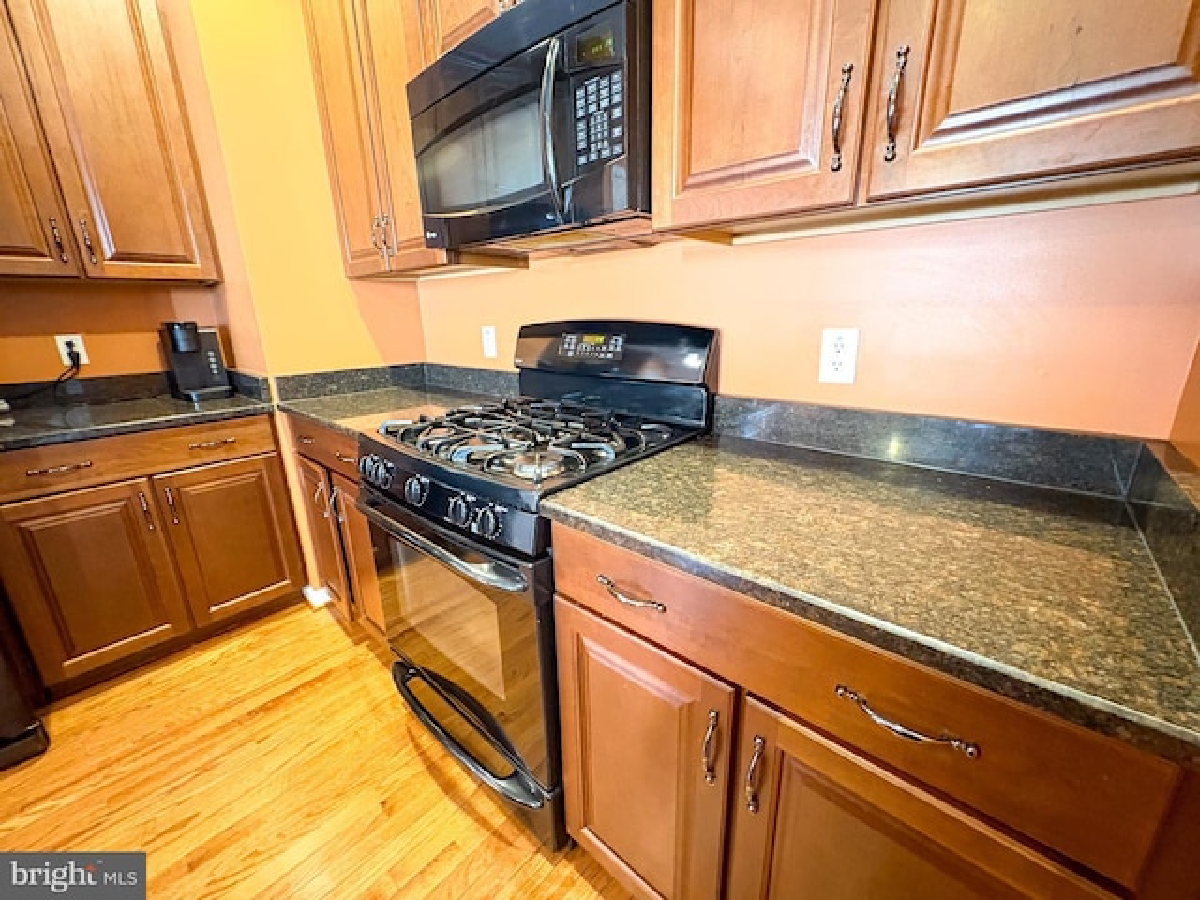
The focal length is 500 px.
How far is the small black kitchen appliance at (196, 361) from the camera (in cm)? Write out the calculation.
Edges: (188, 321), (203, 401)
Real size ≈ 32.3 cm
Size in the image = √((203 - 188)² + (401 - 321)²) = 81 px
Depth = focal length · real size / size in the image = 500 · 32.3 / 81 = 199.4 cm
